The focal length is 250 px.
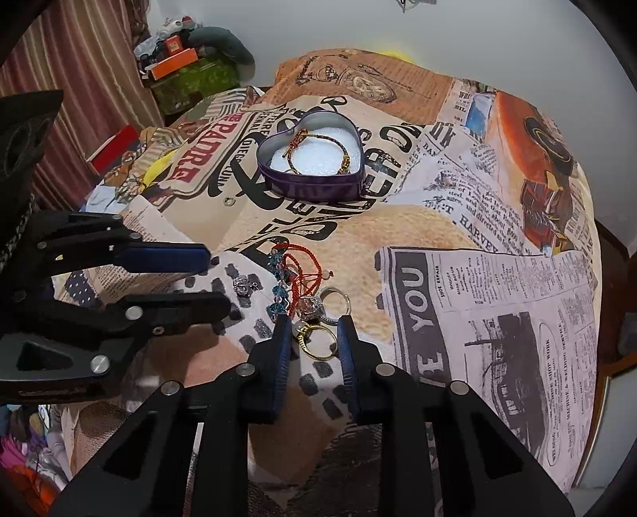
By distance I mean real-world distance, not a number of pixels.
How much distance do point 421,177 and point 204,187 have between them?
23.0cm

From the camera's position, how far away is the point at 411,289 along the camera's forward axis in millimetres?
142

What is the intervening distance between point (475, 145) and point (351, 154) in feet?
0.735

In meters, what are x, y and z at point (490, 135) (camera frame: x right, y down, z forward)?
(0.379, -0.268, 0.360)

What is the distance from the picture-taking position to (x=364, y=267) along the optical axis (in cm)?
14.6

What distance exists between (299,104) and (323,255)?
0.342m

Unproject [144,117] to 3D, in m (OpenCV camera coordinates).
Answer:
(-1.162, -1.016, 1.202)

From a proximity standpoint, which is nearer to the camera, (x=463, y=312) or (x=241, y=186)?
(x=463, y=312)

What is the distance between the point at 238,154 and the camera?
0.264 meters

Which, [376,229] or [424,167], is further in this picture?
[424,167]

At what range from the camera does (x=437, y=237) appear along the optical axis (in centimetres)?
16.0

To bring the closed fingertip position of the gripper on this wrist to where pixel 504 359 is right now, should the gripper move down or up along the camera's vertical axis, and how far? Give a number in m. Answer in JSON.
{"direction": "down", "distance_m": 0.029}

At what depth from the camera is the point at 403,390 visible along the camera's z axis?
66mm

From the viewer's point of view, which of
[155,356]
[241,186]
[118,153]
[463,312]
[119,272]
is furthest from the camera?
[118,153]

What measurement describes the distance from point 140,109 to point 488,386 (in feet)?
6.569

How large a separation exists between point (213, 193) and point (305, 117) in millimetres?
123

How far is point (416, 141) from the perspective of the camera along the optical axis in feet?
0.817

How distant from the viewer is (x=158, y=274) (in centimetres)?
16.8

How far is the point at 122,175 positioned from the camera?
25.05 inches

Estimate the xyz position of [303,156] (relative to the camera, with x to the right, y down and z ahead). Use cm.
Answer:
(-0.7, -10.1, 21.8)

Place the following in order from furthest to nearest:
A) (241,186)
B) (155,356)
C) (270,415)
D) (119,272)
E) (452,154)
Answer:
1. (452,154)
2. (241,186)
3. (119,272)
4. (155,356)
5. (270,415)

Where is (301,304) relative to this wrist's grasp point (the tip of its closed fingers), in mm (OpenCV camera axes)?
(-6, -14, 2)

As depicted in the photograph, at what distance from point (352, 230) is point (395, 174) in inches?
4.37

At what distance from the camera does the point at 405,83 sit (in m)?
0.443

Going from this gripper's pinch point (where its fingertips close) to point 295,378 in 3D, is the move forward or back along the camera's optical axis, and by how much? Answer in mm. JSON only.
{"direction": "back", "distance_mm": 21}

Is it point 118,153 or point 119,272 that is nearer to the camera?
point 119,272

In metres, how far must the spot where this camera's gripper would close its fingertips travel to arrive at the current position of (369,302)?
0.036
